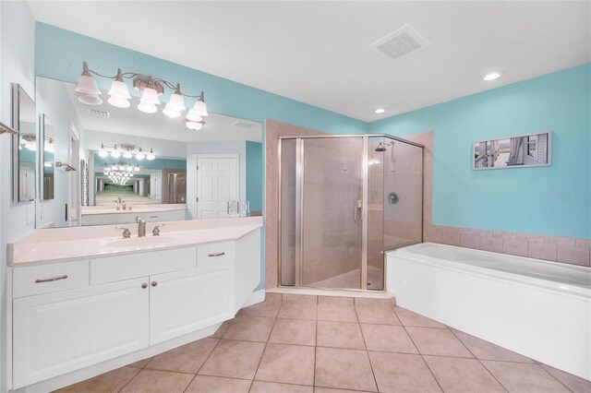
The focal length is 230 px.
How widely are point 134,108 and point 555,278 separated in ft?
12.7

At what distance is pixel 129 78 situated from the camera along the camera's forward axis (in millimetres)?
1854

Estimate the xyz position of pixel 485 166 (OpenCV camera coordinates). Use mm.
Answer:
(2064, -326, 2547)

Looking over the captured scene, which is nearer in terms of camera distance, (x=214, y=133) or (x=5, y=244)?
(x=5, y=244)

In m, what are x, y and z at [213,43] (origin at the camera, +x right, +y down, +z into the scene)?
(-0.62, -1.16, 1.77)

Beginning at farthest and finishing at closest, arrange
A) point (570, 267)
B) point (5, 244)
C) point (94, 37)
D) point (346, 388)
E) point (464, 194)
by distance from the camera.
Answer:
point (464, 194), point (570, 267), point (94, 37), point (346, 388), point (5, 244)

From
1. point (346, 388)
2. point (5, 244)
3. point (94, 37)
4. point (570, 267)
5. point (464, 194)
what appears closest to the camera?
point (5, 244)

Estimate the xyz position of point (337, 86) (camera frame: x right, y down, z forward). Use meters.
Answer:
(0.45, -1.17, 2.49)

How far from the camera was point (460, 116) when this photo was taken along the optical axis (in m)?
2.73

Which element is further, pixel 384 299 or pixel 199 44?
pixel 384 299

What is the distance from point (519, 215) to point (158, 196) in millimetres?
3459

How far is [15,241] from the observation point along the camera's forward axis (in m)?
1.22

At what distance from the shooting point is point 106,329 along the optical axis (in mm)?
1361

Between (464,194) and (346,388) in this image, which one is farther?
(464,194)

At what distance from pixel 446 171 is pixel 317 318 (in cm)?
230

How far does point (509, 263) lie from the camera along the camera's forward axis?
7.65 ft

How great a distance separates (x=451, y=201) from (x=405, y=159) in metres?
0.75

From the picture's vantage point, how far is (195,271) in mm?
1648

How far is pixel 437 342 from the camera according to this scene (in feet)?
6.12

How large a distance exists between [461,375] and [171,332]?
6.34 feet

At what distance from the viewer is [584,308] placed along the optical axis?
59.1 inches

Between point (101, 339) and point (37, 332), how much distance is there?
283 millimetres

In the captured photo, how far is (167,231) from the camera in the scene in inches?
80.7
